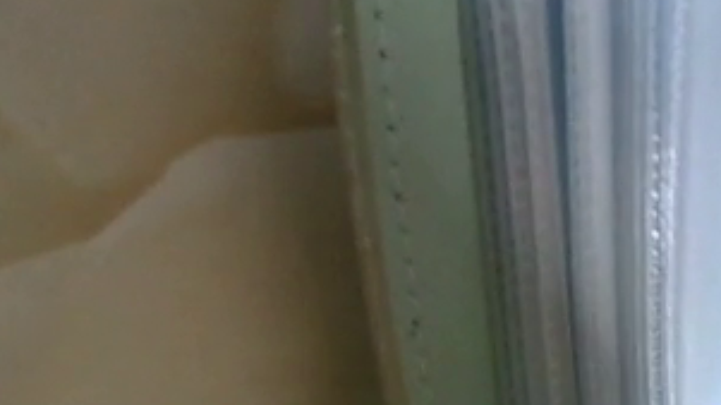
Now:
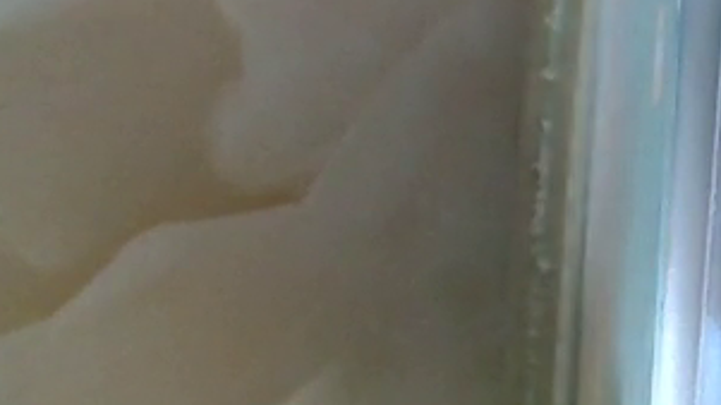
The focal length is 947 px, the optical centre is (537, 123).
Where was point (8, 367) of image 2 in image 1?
[43, 295]
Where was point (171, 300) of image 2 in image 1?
[228, 225]
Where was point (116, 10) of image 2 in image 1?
out of view
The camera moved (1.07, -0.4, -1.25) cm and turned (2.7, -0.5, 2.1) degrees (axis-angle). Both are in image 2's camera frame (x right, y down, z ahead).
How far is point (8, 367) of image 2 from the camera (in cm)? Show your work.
In image 1: (43, 295)
Lens distortion: small
Without the rotation = (43, 295) rotated by (-2.7, 0.5, -2.1) degrees = (56, 359)
Disparity in x = 56 - 8 = 48 px
Pixels from centre = 56 - 537 = -481 px
Depth = (focal length × move right - pixels from centre × move ahead) / disparity = (947 × 1.07 - (-481) × (-1.25)) / 48 = (1013.29 - 601.25) / 48 = 412.04 / 48 = 8.6 cm
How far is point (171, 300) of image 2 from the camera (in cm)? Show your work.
In image 1: (228, 225)
Lens distortion: small
Without the rotation = (228, 225) rotated by (-2.7, 0.5, -2.1) degrees = (240, 281)
Disparity in x = 240 - 171 = 69 px
Pixels from centre = 240 - 537 = -297 px
Depth = (focal length × move right - pixels from centre × move ahead) / disparity = (947 × 1.07 - (-297) × (-1.25)) / 69 = (1013.29 - 371.25) / 69 = 642.04 / 69 = 9.3 cm
